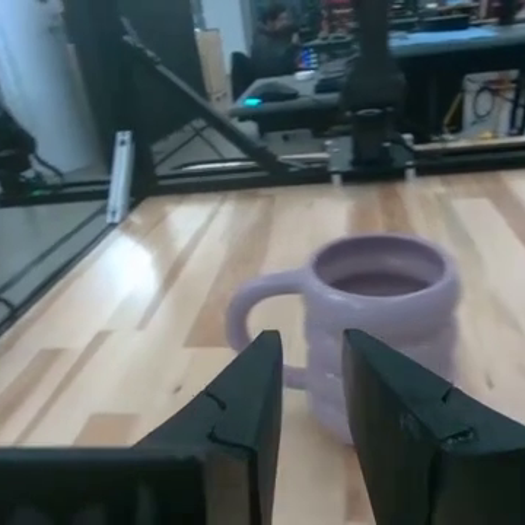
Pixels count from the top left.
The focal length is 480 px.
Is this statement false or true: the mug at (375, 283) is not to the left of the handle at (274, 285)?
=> true
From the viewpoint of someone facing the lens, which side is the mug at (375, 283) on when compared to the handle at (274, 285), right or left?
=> left
